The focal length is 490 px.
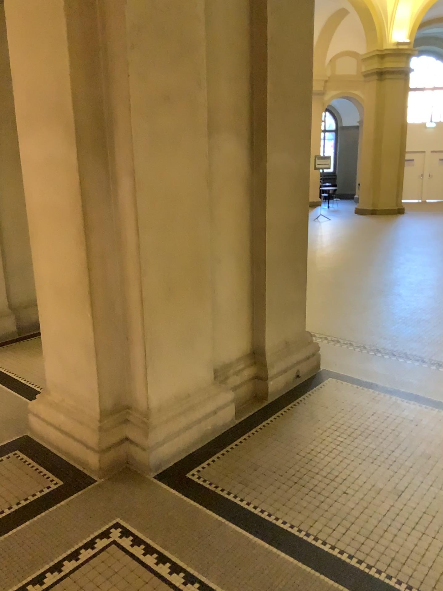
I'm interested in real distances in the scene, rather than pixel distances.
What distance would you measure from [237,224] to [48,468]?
1.80 meters

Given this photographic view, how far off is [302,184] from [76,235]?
5.66 ft

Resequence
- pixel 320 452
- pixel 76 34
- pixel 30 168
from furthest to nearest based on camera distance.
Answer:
pixel 320 452 → pixel 30 168 → pixel 76 34

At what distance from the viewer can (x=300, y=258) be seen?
3.61m

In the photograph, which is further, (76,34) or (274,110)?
(274,110)

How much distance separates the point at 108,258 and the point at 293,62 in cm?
182

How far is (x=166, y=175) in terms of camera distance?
2.48m

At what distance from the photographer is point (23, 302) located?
4.88m

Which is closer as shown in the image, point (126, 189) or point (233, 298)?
point (126, 189)

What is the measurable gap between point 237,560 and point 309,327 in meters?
3.03

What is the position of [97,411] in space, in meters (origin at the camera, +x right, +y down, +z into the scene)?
(-0.65, 0.64, 2.56)

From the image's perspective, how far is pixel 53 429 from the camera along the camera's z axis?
112 inches

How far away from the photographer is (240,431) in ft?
9.77

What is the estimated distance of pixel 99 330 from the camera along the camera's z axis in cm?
252

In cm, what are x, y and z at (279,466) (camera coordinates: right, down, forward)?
(31, 95, 262)

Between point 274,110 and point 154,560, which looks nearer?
point 154,560

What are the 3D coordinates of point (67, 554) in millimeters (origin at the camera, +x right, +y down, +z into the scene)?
(-641, 1106, 2041)

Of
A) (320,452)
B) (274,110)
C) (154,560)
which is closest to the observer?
(154,560)

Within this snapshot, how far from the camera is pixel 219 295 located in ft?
10.1

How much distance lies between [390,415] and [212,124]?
2104 millimetres

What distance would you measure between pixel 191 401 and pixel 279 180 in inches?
61.1

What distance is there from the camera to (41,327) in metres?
2.80

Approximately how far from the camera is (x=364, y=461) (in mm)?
2646
